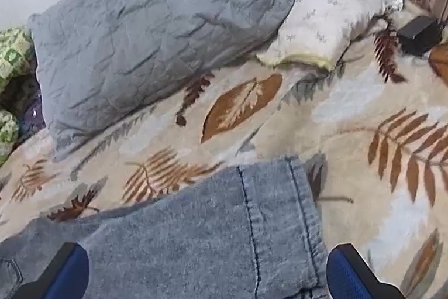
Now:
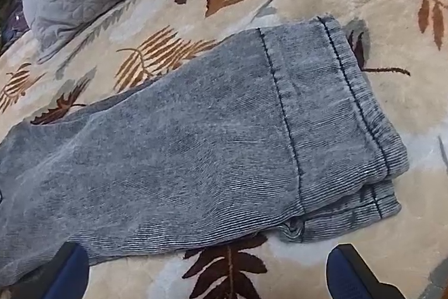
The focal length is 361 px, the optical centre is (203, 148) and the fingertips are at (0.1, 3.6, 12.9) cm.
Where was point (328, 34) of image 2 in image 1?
[292, 171]
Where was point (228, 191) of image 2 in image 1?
[207, 290]
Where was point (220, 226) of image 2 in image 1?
out of view
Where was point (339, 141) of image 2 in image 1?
[289, 257]
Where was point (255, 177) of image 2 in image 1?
[227, 282]
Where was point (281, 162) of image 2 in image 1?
[247, 272]
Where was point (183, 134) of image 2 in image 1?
[178, 246]
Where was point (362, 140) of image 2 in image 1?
[304, 256]
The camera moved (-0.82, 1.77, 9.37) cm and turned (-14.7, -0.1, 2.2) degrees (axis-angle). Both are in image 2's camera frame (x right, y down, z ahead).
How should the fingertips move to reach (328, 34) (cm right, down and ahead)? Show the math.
In image 1: (292, 171)
Lens distortion: too large to triangulate
Estimated depth ≈ 26.4 cm
Right of the camera ≈ 9.9 cm
Down from the camera ≈ -9.0 cm
Offset = (right, down, depth) - fingertips = (9.9, -9.0, 26.4) - (0.1, 3.6, 12.9) = (9.8, -12.6, 13.5) cm
Between the fingers? no
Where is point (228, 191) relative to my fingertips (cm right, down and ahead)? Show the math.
In image 1: (207, 290)
Lens distortion: small
Without the rotation = (207, 290) rotated by (14.7, 0.1, -2.2) degrees = (211, 191)
Parallax in x = 211 - 228 = -17 px
Pixels from centre = 211 - 203 = 8 px
Depth = (focal length * move right - pixels from centre * move ahead) / parallax = (361 * (-0.82) - 8 * 9.37) / (-17) = (-296.02 - 74.96) / (-17) = -370.98 / (-17) = 21.8 cm
Right of the camera = (x - centre x) * depth / focal length = (228 - 203) * 21.8 / 361 = 1.5 cm
Down from the camera = (y - centre y) * depth / focal length = (191 - 148) * 21.8 / 361 = 2.6 cm
Offset = (right, down, depth) - fingertips = (1.5, 2.6, 21.8) - (0.1, 3.6, 12.9) = (1.4, -1.0, 8.9) cm
Between the fingers? no
